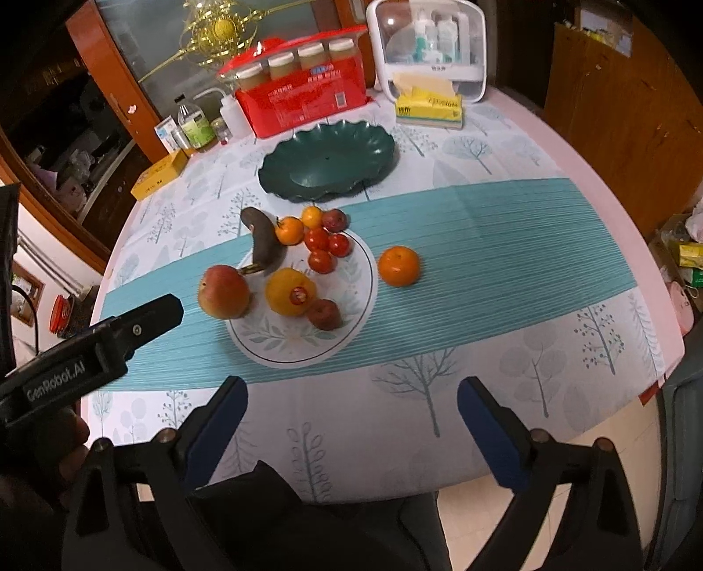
Prompt: Q: distance between point [141, 249] and point [336, 334]?
a. 1.016 m b. 0.513 m c. 0.259 m
Response: b

Prompt: Between point [361, 276] and point [375, 375], how far is it?
a. 0.066 m b. 0.119 m
Response: b

Prompt: Which is the closer of the two, point [175, 275] or point [375, 375]?
a. point [375, 375] b. point [175, 275]
Response: a

Prompt: Does point [336, 334] appear closer to the camera than point [141, 249] in this picture?
a. No b. Yes
Response: b

Prompt: From where this photo was taken, how far away is point [361, 276]?
a. 0.215 m b. 0.145 m c. 0.317 m d. 0.098 m
Response: c

Prompt: nearer the camera? point [155, 153] or point [331, 373]
a. point [155, 153] b. point [331, 373]
Response: b

